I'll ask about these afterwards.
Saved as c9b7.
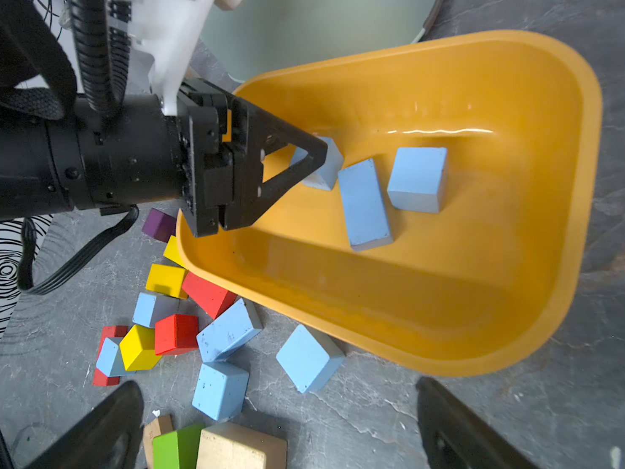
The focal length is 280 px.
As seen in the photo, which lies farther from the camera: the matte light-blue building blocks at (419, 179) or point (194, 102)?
The matte light-blue building blocks at (419, 179)

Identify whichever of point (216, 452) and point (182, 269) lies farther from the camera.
Point (182, 269)

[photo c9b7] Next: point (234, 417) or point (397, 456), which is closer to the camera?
Point (397, 456)

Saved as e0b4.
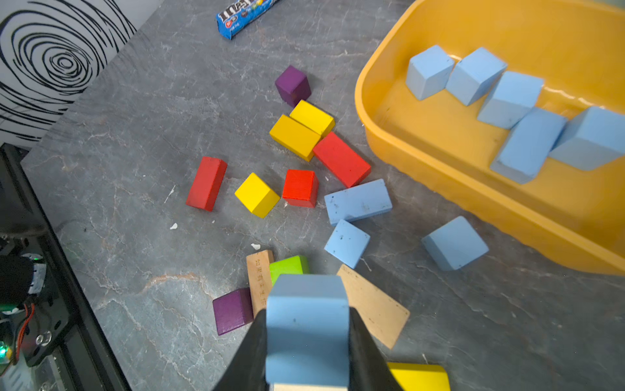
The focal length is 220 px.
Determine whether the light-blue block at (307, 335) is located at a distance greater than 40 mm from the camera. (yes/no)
Yes

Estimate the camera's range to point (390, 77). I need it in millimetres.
226 mm

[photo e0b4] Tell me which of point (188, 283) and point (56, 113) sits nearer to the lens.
Point (188, 283)

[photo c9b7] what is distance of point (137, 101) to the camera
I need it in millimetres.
131 mm

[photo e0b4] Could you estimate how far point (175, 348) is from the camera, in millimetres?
230 mm

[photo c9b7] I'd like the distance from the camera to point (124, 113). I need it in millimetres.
125 mm

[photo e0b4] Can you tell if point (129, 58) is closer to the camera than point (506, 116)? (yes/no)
No

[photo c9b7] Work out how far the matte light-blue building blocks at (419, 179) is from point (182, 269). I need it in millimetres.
237 mm

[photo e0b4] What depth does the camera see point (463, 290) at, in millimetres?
184 mm

